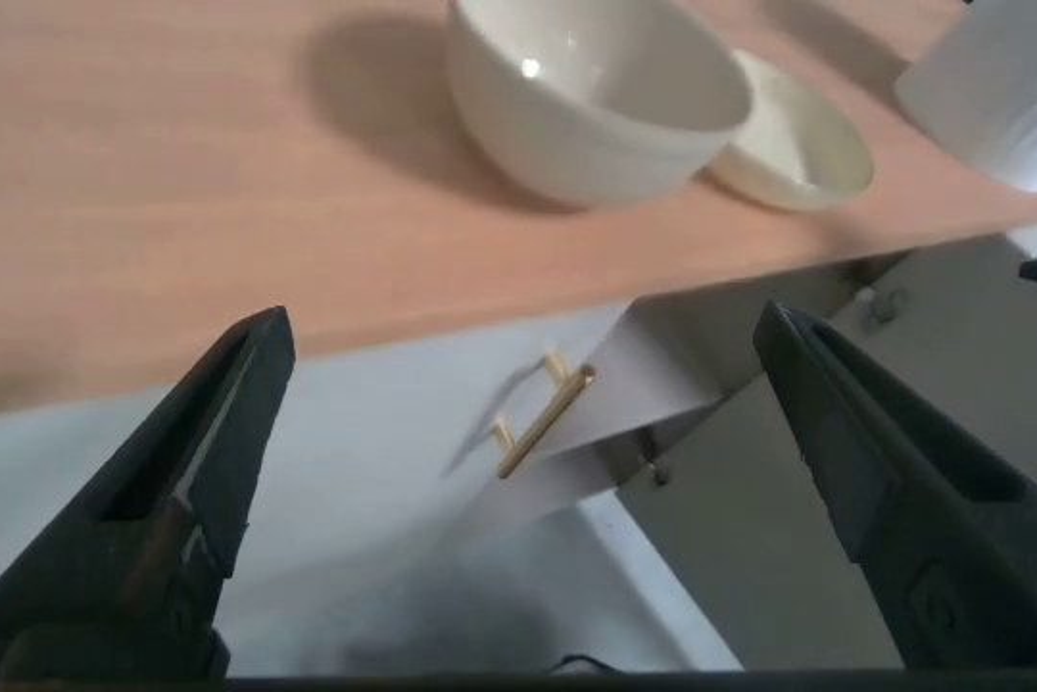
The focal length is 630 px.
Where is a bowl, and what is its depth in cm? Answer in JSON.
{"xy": [602, 85], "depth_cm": 34.4}
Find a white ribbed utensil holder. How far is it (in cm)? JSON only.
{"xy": [997, 95], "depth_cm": 48.8}
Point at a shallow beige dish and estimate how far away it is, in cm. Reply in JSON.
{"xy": [772, 173], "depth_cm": 34.5}
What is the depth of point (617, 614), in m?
1.031
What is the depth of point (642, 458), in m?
0.933
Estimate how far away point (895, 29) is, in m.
0.767
